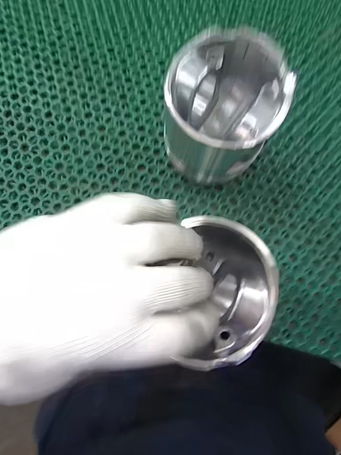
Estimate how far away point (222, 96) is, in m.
0.180
